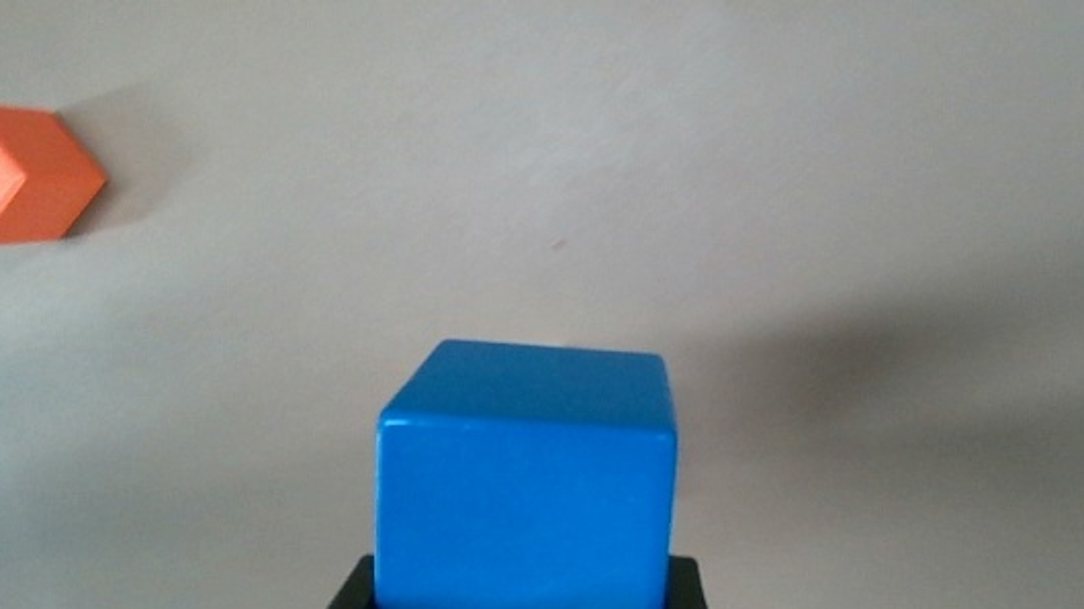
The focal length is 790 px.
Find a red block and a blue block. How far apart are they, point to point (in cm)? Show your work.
Red block: at (9, 176), depth ≈ 37.1 cm
Blue block: at (526, 454), depth ≈ 13.6 cm
Gap in the image plane ≈ 27.7 cm
Depth gap = 37.1 − 13.6 = 23.5 cm
Straight-line distance = √(gap in the image plane² + depth gap²) = √(27.7² + 23.5²) = 36.3 cm
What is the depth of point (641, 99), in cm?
34.0
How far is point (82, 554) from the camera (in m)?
0.46
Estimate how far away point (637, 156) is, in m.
0.34
